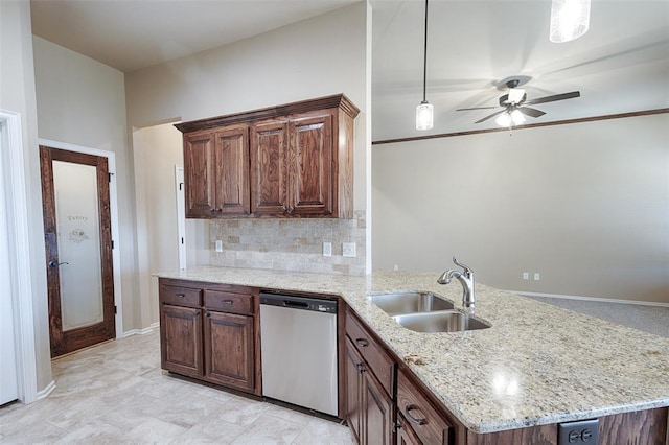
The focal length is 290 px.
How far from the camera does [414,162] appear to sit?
5938 mm

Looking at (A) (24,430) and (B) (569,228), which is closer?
(A) (24,430)

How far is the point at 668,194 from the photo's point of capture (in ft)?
15.0

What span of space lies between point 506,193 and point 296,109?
462cm

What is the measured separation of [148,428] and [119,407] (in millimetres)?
441

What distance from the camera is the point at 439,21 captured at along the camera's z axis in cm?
259

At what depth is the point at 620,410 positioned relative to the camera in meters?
0.75

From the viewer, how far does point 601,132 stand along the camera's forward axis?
15.9 feet

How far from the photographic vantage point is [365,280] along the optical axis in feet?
7.61

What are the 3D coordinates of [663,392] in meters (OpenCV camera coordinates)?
(0.91, 0.47, 0.81)

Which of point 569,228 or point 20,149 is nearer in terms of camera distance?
point 20,149

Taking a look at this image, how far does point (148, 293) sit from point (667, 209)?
7.75 m

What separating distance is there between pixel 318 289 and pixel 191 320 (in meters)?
1.23

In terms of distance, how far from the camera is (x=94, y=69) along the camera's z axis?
11.1 ft

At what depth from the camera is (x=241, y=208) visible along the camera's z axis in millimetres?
2578

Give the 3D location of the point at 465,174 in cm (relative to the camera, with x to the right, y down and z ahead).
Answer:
(251, -91, 559)

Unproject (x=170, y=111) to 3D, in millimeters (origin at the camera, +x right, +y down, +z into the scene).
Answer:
(-1866, -1270, 3326)

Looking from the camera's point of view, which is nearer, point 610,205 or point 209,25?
point 209,25

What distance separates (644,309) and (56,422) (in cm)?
729

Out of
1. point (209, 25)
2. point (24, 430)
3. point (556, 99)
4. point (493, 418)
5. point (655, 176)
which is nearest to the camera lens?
point (493, 418)

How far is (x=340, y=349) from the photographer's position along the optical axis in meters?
1.96

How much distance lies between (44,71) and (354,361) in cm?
408

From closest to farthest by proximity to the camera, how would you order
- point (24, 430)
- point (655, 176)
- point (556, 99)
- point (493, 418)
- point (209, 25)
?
point (493, 418), point (24, 430), point (209, 25), point (556, 99), point (655, 176)
